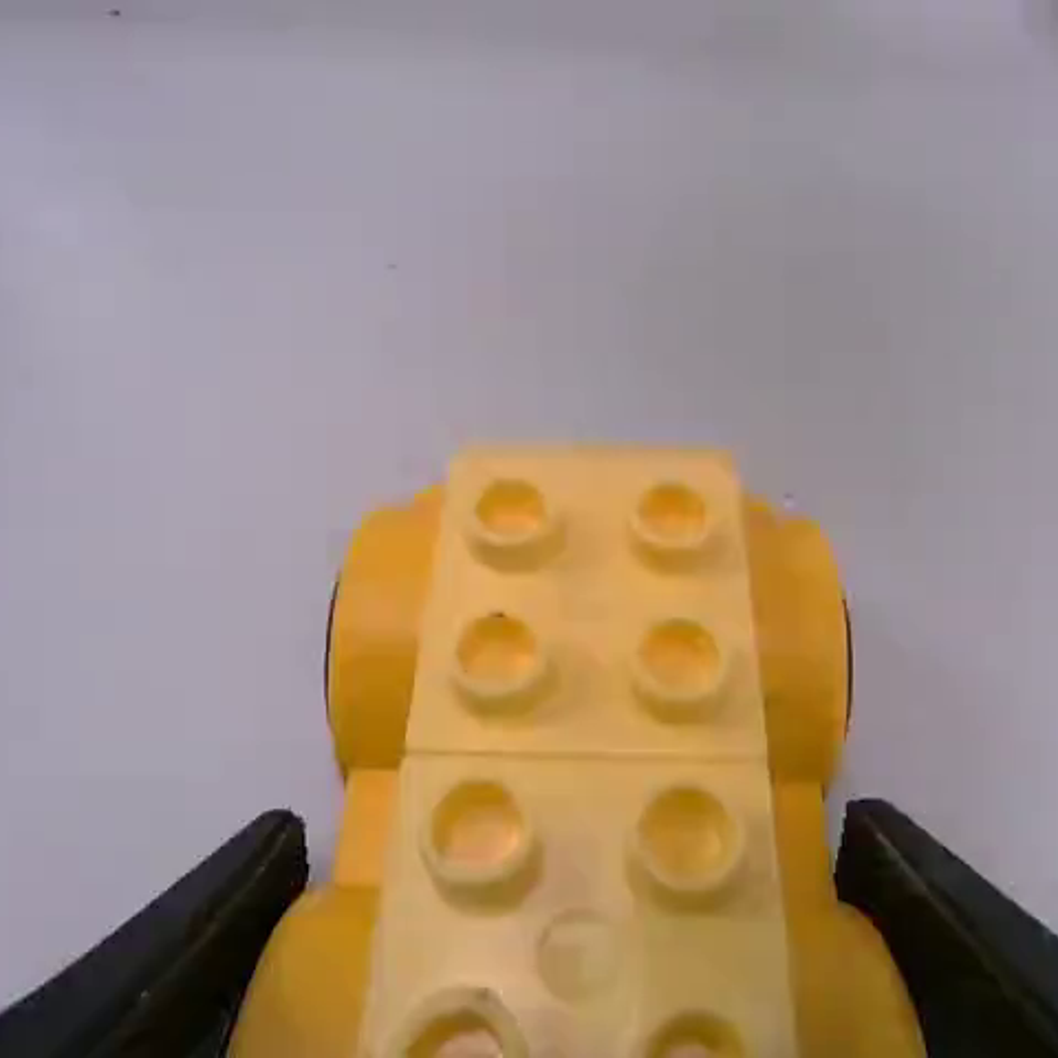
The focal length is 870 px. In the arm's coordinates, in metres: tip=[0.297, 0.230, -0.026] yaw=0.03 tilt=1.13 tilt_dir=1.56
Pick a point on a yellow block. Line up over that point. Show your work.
Yellow block: at (580, 904)
Spot straight below the gripper: (582, 856)
Offset right in the picture ≈ -0.002 m
Offset up in the picture ≈ -0.013 m
Picture right, in the arm's axes = (cos(yaw), sin(yaw)) = (cos(0.03), sin(0.03)) = (1.000, 0.030)
Picture up, in the arm's axes = (-sin(yaw), cos(yaw)) = (-0.030, 1.000)
Move = offset right · picture right + offset up · picture up = -0.002 · (1.000, 0.030) + (-0.013) · (-0.030, 1.000) = (-0.002, -0.013) m
Goal = tip + move = (0.297, 0.230) + (-0.002, -0.013) = (0.295, 0.217) m
Distance to move = √((-0.002)² + (-0.013)²) = 0.013 m
Lined up before the move (within 0.02 m)? 0.013 < 0.02, so yes
